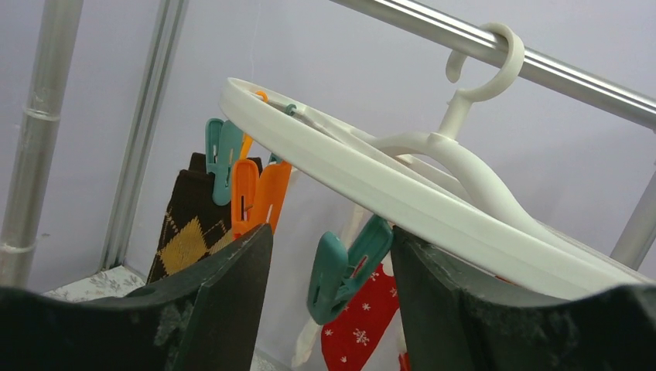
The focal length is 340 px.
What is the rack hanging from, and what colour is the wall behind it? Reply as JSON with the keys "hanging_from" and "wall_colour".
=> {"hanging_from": "metal rail", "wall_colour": "pale grey"}
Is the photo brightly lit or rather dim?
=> Rather dim
Distance of the teal clip at (344, 267) from the lens? Answer in a sentence.
=> The depth is 13.9 centimeters.
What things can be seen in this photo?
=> A white hanging rack with teal and orange clips, patterned fabric items, metal poles and dark gripper fingers.
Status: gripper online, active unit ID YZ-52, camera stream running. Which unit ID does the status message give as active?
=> YZ-52
